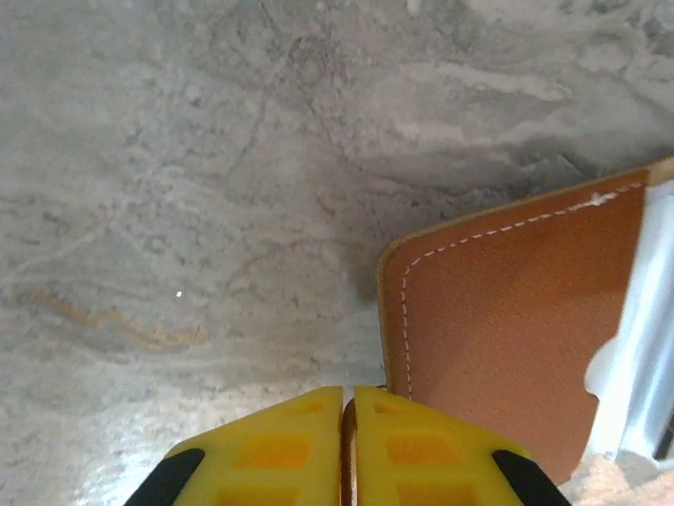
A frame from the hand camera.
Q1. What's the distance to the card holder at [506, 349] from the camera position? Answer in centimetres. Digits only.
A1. 9.2

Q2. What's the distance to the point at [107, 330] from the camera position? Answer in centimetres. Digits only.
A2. 8.3

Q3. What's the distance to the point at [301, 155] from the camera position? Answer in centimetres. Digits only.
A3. 7.3

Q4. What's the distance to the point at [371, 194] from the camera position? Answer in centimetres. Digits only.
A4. 8.0

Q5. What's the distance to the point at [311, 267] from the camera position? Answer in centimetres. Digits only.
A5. 8.5

